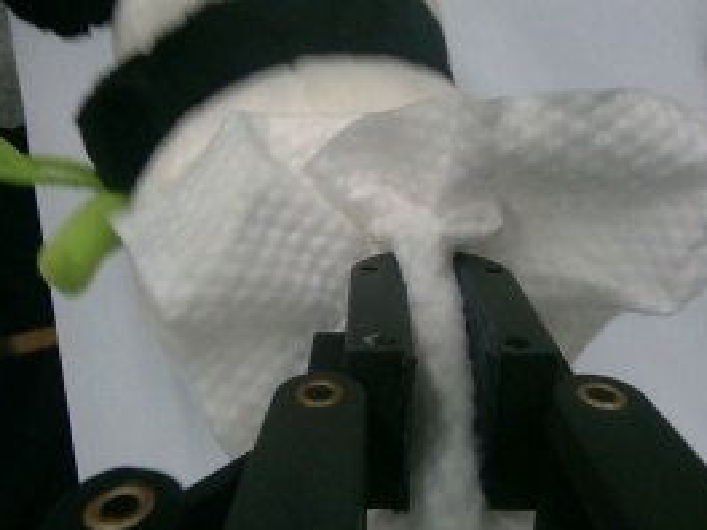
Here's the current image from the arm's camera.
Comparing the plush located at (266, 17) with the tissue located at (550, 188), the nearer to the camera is the tissue.
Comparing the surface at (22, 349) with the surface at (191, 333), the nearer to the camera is the surface at (191, 333).
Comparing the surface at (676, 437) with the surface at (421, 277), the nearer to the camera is the surface at (676, 437).
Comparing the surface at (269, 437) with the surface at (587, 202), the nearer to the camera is the surface at (269, 437).
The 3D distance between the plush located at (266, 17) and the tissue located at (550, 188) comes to 90 mm.
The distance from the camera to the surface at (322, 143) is 113 mm.
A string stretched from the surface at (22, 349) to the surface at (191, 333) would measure 295 mm.
